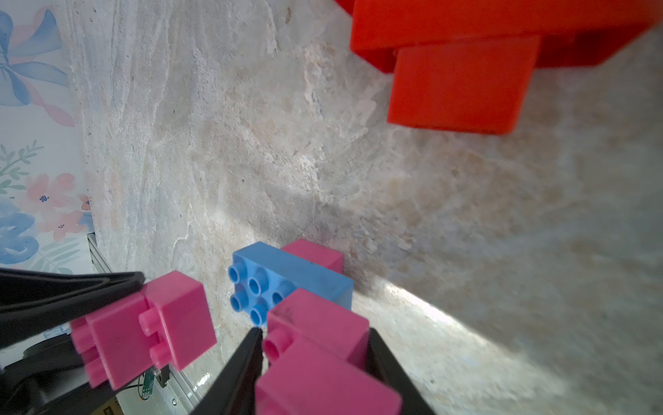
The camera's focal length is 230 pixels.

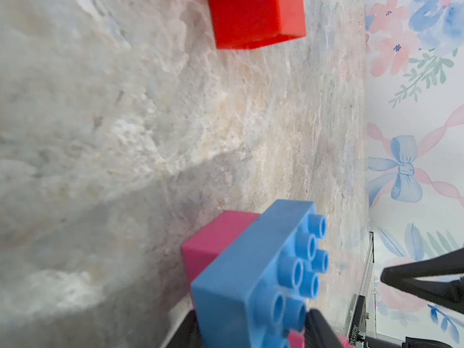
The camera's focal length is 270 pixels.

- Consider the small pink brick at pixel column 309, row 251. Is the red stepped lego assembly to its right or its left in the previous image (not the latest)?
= right
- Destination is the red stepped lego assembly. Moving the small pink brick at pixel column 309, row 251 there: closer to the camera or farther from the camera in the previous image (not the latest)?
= closer
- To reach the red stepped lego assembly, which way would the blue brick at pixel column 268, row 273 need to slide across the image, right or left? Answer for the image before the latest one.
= right
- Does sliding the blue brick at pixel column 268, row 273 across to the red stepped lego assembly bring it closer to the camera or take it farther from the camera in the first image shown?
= closer
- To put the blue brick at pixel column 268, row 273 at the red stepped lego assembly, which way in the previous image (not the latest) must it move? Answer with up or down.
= up
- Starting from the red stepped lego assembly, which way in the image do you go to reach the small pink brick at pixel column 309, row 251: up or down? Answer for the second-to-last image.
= down
